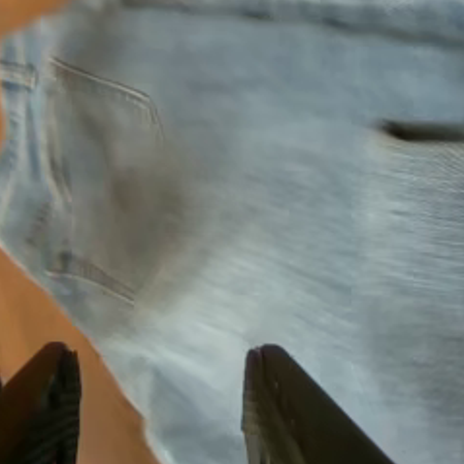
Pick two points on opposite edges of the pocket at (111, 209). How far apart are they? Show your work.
True size ≈ 13.1 cm
Opposite edges: (110, 79), (113, 291)
Size in pixels = √((113 − 110)² + (291 − 79)²) = 212 px
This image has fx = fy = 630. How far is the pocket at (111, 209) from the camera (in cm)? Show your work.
Depth = focal length × true size ÷ size in pixels = 630 × 13.1 ÷ 212 = 38.9 cm
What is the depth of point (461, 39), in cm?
15.7
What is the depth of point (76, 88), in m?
0.435
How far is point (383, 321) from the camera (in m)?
0.186
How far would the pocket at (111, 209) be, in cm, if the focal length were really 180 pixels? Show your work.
Depth = focal length × true size ÷ size in pixels = 180 × 13.1 ÷ 212 = 11.1 cm
